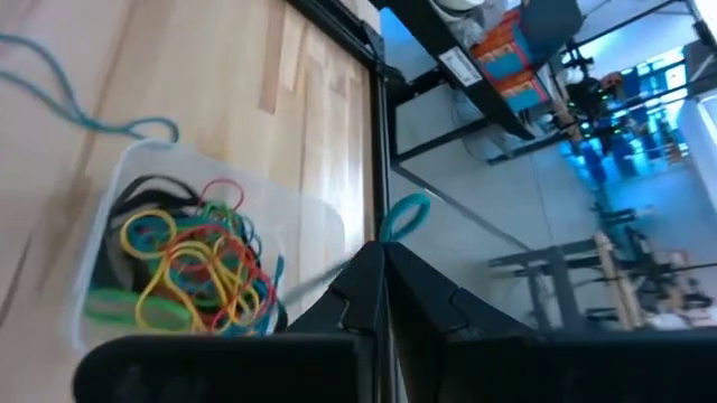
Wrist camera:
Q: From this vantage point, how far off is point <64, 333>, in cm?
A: Close to 24 centimeters.
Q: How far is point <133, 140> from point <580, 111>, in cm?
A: Roughly 395 centimeters in a straight line.
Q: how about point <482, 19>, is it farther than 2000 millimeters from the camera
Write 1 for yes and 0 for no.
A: 0
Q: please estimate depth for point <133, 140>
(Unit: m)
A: Somewhere near 0.30 meters.
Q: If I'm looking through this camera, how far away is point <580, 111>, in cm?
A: Looks like 340 centimeters.
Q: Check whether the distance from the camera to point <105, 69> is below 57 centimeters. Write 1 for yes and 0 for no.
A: 1
